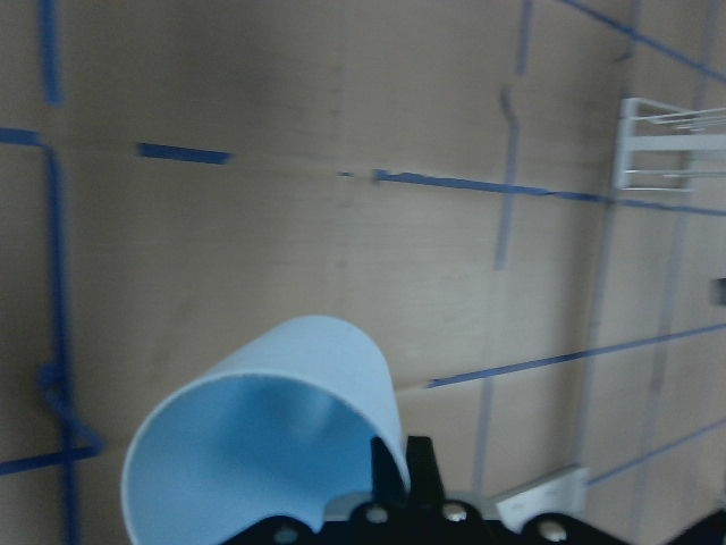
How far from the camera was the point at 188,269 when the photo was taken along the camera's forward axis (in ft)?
1.424

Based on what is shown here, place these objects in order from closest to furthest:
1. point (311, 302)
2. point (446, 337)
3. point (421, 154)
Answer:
point (311, 302) < point (421, 154) < point (446, 337)

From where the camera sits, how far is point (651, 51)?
79.0 centimetres

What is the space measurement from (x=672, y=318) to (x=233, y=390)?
3.339 feet

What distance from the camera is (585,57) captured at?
2.283 feet

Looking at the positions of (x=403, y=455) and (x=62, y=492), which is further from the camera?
(x=62, y=492)

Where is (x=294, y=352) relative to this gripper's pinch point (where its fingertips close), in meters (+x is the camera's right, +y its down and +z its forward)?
(-0.034, -0.034, -0.001)

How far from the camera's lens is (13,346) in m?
0.370

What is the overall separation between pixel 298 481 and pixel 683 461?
125.8 centimetres

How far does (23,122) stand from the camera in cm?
34.9

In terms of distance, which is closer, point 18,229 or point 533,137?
point 18,229

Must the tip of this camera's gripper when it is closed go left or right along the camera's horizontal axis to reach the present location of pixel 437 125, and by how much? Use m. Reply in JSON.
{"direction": "right", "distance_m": 0.063}

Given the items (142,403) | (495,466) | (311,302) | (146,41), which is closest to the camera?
(146,41)

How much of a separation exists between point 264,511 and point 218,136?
326 mm

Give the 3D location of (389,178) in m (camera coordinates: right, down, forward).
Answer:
(0.022, -0.096, 0.539)

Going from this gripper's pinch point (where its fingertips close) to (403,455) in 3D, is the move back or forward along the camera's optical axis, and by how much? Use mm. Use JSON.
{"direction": "back", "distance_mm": 21}

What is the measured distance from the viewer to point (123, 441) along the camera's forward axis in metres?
0.428

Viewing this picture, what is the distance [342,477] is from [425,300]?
16.52 inches

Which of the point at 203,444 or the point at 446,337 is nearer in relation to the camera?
the point at 203,444

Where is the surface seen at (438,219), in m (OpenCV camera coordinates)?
(0.080, -0.059, 0.590)

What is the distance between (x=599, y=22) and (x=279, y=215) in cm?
53.3

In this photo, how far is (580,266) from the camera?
2.555 feet

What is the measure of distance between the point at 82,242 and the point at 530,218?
523mm

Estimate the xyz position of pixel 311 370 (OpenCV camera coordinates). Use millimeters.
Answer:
(-16, 28, 147)

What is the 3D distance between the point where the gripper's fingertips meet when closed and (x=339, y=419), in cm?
5.4

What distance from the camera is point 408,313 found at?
590 millimetres

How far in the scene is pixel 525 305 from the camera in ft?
2.349
